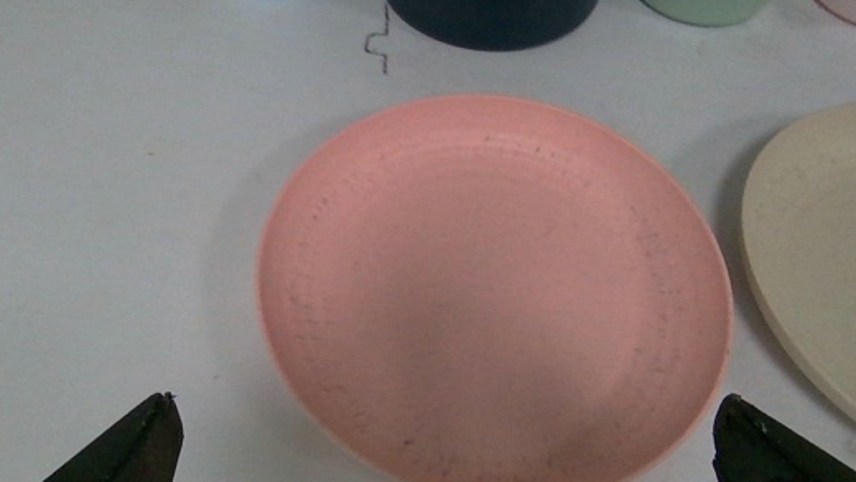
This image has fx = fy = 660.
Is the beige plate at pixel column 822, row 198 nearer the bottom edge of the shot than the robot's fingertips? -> no
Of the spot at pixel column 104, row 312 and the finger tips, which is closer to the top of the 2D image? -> the spot at pixel column 104, row 312
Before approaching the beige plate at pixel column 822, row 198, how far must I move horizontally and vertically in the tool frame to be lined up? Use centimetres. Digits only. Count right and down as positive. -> 24.3, 8.2
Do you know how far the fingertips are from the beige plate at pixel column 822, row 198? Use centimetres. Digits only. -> 36.2
